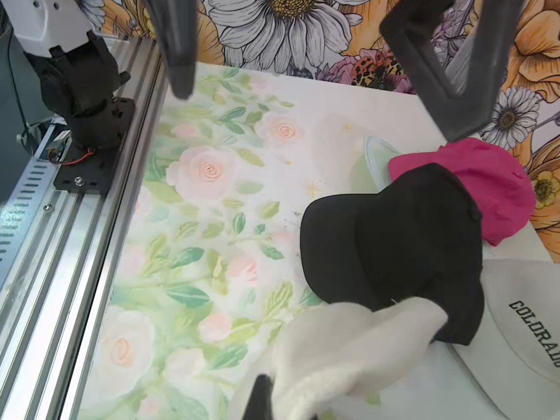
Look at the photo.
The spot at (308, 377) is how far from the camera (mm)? 75
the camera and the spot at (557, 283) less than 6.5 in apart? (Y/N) N
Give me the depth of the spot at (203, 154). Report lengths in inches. 18.8
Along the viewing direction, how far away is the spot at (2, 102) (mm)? 463
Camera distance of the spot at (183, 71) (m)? 0.068
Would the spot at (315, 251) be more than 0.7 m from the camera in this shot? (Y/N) N
